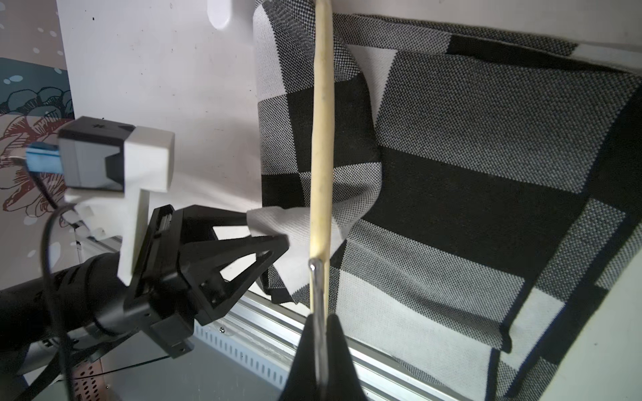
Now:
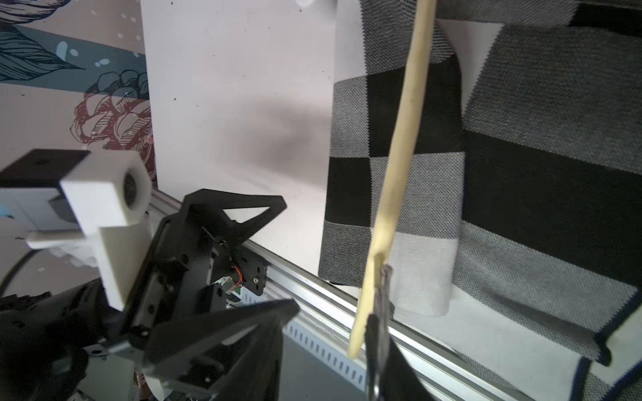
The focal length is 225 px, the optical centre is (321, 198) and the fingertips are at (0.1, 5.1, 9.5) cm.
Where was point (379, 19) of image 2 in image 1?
[291, 41]
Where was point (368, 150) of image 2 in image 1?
[296, 165]
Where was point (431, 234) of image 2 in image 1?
[358, 244]
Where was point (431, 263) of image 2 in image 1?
[360, 272]
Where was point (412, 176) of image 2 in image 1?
[338, 185]
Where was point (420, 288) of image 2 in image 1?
[356, 297]
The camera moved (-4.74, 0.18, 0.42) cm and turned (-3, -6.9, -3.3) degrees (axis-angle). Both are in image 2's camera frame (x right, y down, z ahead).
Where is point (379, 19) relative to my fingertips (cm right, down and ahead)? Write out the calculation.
Same point in image 1: (291, 41)
Lens distortion: small
Corrected for the turn = (291, 41) rotated by (3, 6.9, 3.3) degrees = (327, 23)
Shift in x = 327 − 379 = -52 px
Pixels from centre = 327 − 321 = 6 px
Depth = (focal length × move right − pixels from centre × move ahead) / shift = (225 × (-4.74) − 6 × 0.42) / (-52) = (-1066.5 − 2.52) / (-52) = -1069.02 / (-52) = 20.6 cm
Right of the camera ≈ 5.3 cm
Down from the camera ≈ -15.3 cm
From the fingertips = (right, down, depth) − fingertips = (5.3, -15.3, 20.6) − (0.1, 5.1, 9.5) = (5.2, -20.4, 11.1) cm
Between the fingers? no
